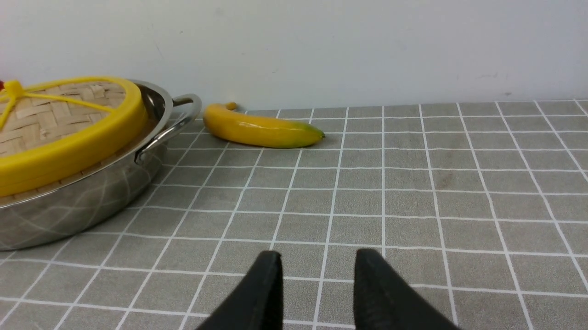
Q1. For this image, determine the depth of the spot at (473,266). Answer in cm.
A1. The spot at (473,266) sits about 32.4 cm away.

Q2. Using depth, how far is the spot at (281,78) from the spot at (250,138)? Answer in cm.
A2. I'd say 11.9 cm.

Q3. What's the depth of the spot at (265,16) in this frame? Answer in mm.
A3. Approximately 528 mm.

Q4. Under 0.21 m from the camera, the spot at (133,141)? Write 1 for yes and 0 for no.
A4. 0

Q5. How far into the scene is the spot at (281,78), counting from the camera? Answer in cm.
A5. I'd say 57.8 cm.

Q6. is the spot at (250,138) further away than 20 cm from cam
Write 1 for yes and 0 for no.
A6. 1

